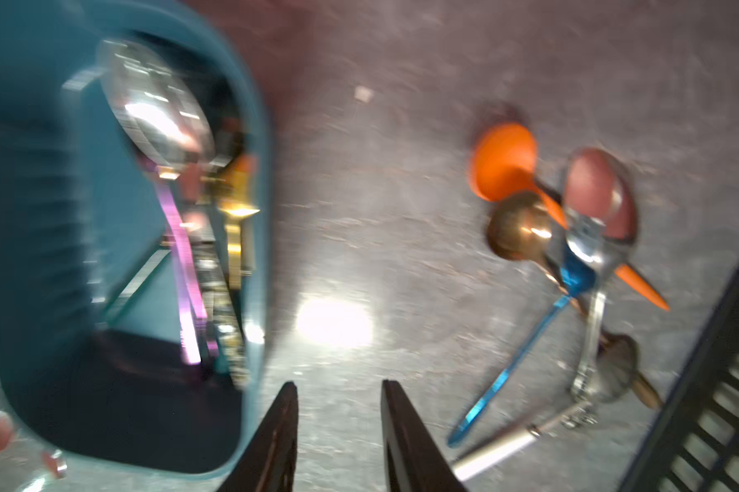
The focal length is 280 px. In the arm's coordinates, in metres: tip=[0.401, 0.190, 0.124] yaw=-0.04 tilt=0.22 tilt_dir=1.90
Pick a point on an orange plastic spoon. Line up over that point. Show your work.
Orange plastic spoon: at (503, 164)
Spot straight below the gripper: (353, 275)
Gap right in the picture ≈ 0.090 m
Gap up in the picture ≈ 0.074 m
Picture right, in the arm's axes = (cos(yaw), sin(yaw)) = (cos(-0.04), sin(-0.04)) = (0.999, -0.040)
Picture up, in the arm's axes = (-sin(yaw), cos(yaw)) = (0.040, 0.999)
Move = gap right × picture right + gap up × picture up = 0.090 × (0.999, -0.040) + 0.074 × (0.040, 0.999) = (0.093, 0.070) m
Goal = tip + move = (0.401, 0.190) + (0.093, 0.070) = (0.494, 0.260) m
Distance to move = √(0.093² + 0.070²) = 0.116 m
Lined up to begin with (within 0.02 m)? 0.116 ≥ 0.02, so no
